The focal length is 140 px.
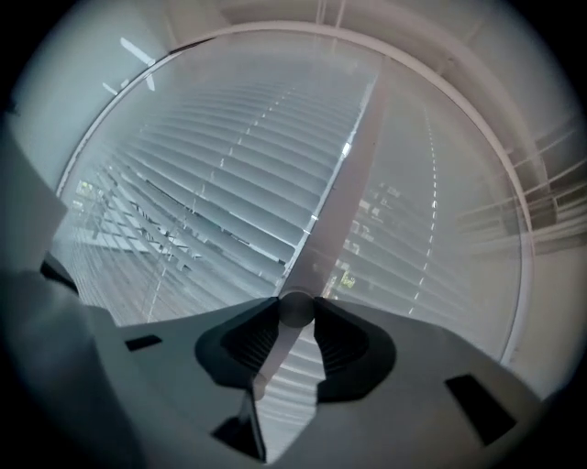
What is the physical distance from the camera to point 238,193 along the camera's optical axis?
166mm

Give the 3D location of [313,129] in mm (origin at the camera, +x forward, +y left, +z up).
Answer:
(189, -30, 164)

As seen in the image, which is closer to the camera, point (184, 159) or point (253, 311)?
point (253, 311)

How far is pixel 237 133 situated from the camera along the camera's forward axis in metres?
0.185

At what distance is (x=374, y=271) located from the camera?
153mm

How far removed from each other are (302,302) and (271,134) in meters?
0.227

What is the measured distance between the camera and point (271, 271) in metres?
0.150

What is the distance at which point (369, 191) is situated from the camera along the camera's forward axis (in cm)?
17.0

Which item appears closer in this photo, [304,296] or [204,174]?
[304,296]

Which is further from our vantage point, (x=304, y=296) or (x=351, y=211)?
(x=351, y=211)

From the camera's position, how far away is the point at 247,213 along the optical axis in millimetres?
161

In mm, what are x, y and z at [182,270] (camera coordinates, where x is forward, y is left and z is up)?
(146, 143, -49)

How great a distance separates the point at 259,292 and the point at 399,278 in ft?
0.586

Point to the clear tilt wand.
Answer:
(261,372)

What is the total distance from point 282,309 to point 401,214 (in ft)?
0.641

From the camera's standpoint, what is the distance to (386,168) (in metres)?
0.180

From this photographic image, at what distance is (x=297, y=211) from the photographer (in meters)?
0.163

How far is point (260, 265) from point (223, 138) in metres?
0.204
